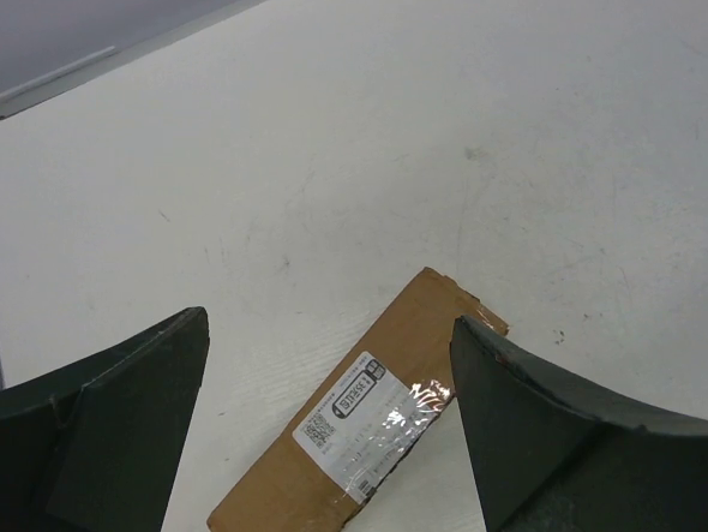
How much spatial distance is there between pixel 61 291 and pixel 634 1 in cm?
60.9

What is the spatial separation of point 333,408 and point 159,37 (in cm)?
45.8

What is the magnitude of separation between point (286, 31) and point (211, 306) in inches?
11.65

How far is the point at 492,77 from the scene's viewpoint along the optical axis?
44.3 centimetres

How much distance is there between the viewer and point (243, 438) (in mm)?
384

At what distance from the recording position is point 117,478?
0.091 metres

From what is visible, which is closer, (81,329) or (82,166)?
(81,329)

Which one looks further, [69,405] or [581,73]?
[581,73]

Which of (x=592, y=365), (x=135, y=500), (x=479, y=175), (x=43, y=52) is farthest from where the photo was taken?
(x=43, y=52)

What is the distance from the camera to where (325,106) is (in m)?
0.459

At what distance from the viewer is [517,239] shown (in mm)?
399

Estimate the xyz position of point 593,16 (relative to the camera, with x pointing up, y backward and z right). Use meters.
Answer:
(0.235, -0.445, 0.225)

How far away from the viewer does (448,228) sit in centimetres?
40.9

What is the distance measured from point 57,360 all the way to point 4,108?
1.044ft

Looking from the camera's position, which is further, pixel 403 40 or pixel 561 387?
pixel 403 40

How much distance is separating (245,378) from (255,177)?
0.187 metres

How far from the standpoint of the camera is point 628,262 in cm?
38.3

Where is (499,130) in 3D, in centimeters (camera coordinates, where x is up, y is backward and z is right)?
(12.2, -42.8, 13.1)

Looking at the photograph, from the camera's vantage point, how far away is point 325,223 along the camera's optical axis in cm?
42.6

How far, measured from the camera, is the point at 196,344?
0.138 meters

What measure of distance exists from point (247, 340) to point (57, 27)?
40.1cm

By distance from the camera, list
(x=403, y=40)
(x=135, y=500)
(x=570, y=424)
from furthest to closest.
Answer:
(x=403, y=40) → (x=135, y=500) → (x=570, y=424)

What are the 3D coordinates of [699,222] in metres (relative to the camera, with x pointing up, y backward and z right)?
(0.035, -0.384, 0.279)
